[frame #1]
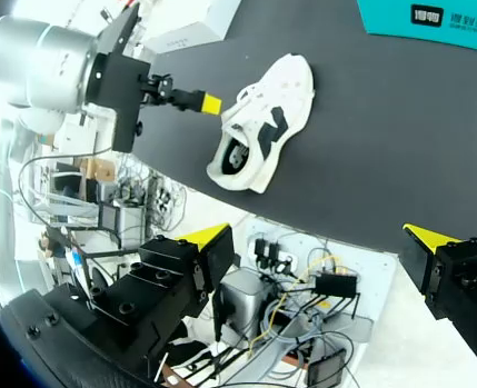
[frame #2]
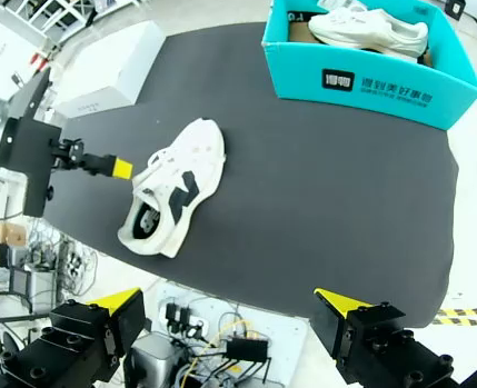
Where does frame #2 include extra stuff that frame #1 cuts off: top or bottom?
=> top
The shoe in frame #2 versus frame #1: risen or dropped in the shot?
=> dropped
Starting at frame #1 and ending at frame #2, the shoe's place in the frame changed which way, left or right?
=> left
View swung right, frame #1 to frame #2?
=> yes
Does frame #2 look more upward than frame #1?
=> yes
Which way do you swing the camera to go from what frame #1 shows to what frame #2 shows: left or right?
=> right
